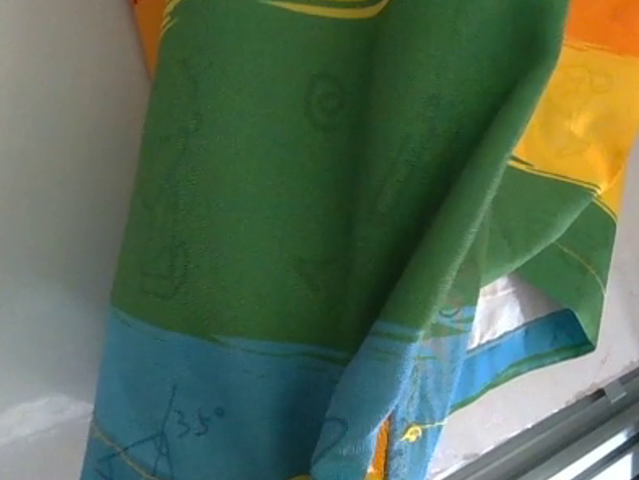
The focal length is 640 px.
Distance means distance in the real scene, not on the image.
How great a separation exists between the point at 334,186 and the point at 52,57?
0.098 meters

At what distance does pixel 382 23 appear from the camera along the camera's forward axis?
0.099 meters

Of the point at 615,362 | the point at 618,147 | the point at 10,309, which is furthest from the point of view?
the point at 615,362

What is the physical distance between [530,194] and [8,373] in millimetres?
184

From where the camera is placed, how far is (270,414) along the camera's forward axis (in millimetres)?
97

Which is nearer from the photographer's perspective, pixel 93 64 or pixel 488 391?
pixel 93 64

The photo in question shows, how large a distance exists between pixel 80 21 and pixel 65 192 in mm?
43

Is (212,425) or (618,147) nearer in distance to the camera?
(212,425)

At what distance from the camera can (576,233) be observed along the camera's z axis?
27.9cm

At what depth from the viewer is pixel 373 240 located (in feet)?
0.305

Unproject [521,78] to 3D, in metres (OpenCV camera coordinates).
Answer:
(0.029, -0.023, 0.093)

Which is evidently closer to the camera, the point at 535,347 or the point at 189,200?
the point at 189,200

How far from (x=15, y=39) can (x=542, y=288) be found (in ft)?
0.738

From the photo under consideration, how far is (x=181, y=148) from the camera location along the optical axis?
107 millimetres

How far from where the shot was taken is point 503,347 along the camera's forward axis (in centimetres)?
28.0

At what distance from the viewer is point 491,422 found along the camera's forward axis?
0.285m

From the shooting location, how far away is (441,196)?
9.2 centimetres

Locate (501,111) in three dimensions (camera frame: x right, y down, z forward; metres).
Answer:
(0.026, -0.018, 0.092)

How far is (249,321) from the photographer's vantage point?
0.099 m

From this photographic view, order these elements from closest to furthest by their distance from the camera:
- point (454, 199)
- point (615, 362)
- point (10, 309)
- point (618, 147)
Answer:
point (454, 199) → point (10, 309) → point (618, 147) → point (615, 362)

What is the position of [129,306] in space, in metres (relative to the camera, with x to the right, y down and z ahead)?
(-0.032, 0.011, 0.108)

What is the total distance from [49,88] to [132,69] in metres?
0.022

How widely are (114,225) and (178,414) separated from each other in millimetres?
85
